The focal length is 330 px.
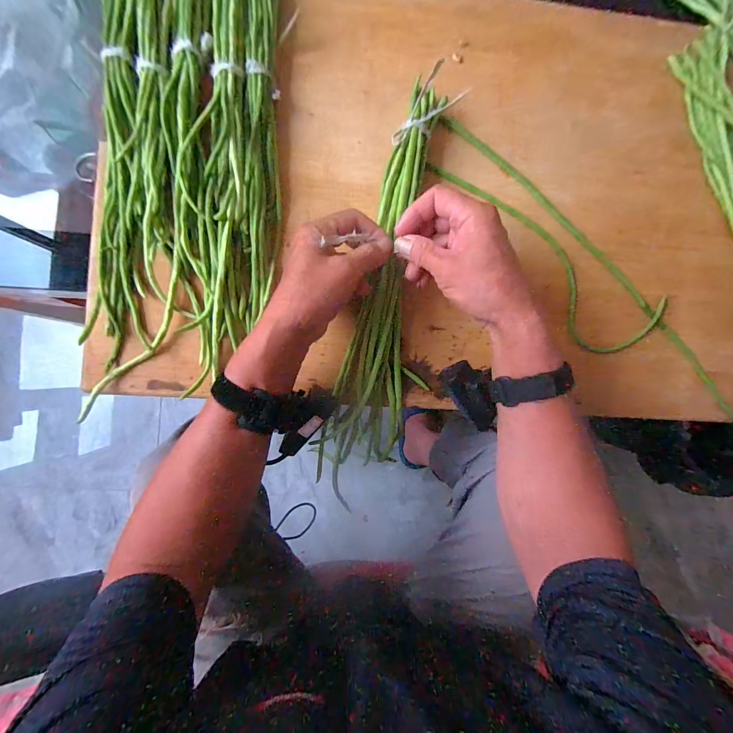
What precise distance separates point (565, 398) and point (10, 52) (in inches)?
24.29

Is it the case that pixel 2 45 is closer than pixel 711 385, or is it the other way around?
pixel 2 45

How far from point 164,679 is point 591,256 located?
22.09 inches

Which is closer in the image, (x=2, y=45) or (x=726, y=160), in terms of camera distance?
(x=2, y=45)

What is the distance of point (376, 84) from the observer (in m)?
0.39

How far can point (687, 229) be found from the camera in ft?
1.35

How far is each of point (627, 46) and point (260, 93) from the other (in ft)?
1.47

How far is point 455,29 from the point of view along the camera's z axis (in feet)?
1.29

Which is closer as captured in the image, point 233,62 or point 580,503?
point 580,503

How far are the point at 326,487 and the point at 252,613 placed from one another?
1.551 ft

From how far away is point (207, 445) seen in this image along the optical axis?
275mm

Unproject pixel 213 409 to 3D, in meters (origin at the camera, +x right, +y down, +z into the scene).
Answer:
(-0.129, 0.036, 0.282)

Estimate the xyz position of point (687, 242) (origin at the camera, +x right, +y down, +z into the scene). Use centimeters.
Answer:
(39.6, -15.3, 41.3)

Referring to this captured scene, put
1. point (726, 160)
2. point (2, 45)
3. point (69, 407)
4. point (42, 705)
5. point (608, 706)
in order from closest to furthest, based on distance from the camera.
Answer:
point (42, 705), point (608, 706), point (2, 45), point (726, 160), point (69, 407)

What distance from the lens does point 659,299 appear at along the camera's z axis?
1.320 ft

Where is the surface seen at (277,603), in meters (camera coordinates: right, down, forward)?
(-0.104, 0.277, 0.391)

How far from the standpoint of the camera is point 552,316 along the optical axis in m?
0.40

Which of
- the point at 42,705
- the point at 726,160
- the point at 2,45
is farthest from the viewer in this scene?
the point at 726,160

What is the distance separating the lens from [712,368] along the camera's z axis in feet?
1.37

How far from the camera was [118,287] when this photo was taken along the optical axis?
35.5 centimetres

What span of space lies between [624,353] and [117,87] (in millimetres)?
638

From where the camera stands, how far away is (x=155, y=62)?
0.35 m

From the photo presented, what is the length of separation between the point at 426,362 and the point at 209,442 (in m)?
0.24
